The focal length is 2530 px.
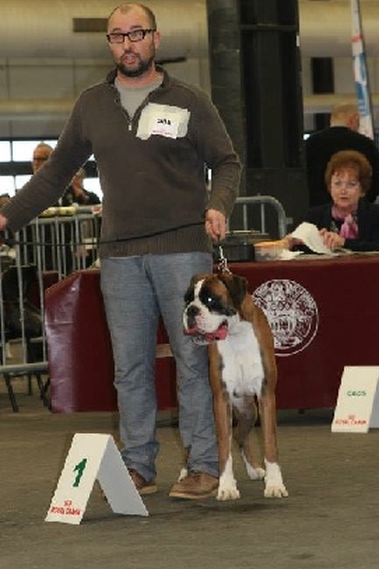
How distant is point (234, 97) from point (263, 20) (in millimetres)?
488

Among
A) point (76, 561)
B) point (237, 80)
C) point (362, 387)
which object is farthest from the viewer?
point (237, 80)

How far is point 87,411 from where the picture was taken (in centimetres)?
1161

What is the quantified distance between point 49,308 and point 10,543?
13.5 feet

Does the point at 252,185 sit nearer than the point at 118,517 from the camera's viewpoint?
No

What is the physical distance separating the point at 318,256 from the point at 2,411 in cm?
294

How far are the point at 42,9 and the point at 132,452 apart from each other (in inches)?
618

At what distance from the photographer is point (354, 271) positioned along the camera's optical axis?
1145cm

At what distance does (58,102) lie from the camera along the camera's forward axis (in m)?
27.6

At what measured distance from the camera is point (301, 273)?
37.3 ft

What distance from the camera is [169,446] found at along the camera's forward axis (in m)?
10.9

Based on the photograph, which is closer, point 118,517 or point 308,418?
point 118,517

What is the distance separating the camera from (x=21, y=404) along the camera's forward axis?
1456 cm

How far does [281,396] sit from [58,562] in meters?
4.58

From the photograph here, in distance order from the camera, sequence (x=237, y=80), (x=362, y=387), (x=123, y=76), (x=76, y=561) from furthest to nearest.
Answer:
(x=237, y=80) → (x=362, y=387) → (x=123, y=76) → (x=76, y=561)

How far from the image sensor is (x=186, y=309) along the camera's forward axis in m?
8.10

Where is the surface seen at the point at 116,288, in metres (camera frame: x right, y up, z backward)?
(-0.24, -0.01, -8.50)

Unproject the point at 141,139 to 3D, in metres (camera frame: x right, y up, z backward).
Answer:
(-0.16, 0.48, -8.31)

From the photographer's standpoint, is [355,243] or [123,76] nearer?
[123,76]

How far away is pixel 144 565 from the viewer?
22.2 ft

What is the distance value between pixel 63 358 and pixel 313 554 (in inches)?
191

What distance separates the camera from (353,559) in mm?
6639

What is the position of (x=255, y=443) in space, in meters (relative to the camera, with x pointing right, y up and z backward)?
(0.27, -0.66, -10.51)
